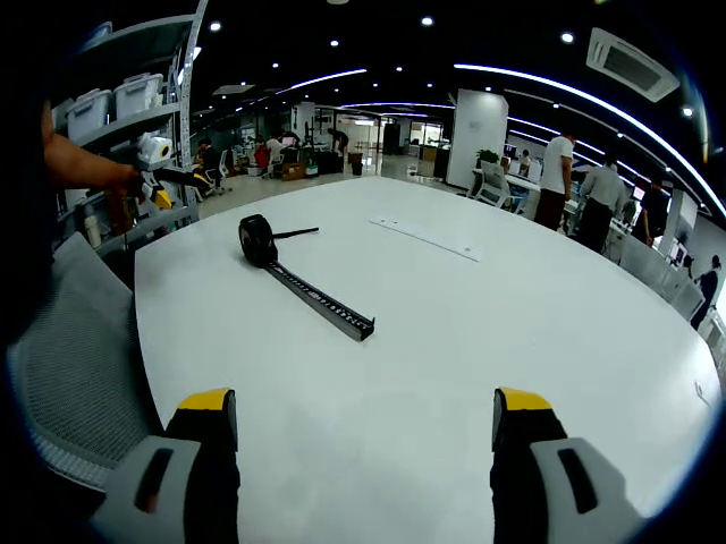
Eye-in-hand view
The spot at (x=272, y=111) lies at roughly 5031 millimeters from the camera.
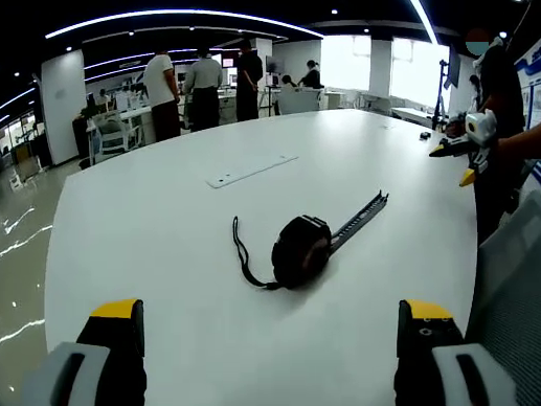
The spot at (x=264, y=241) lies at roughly 361 millimeters from the camera.
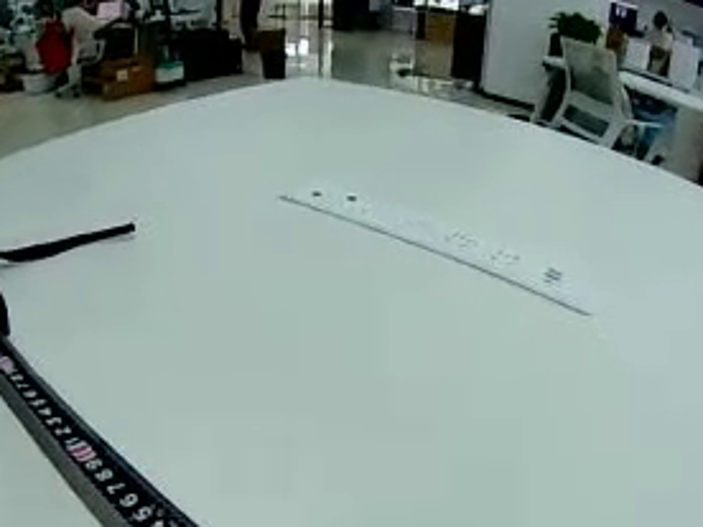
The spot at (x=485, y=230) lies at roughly 486 millimeters from the camera.
